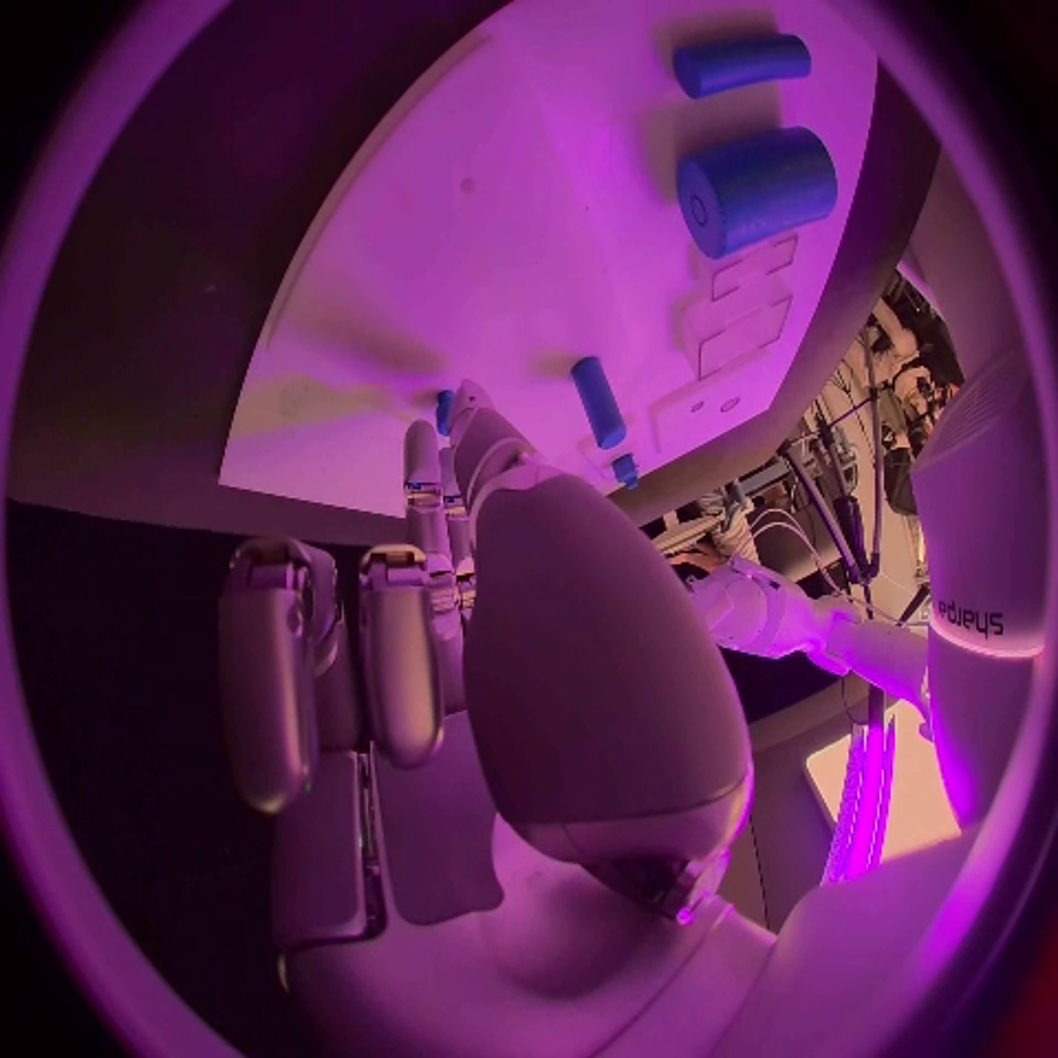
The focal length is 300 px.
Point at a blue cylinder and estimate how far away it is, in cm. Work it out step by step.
Position in the image: (589, 375)
Opposite edges: (584, 360), (614, 443)
Size in the image = sqrt((614 - 584)^2 + (443 - 360)^2) = 88 px
Real size ≈ 4.0 cm
Depth = focal length * real size / size in the image = 300 * 4.0 / 88 = 13.6 cm
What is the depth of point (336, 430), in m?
0.145
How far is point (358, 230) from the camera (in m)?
0.070
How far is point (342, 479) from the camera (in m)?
0.187
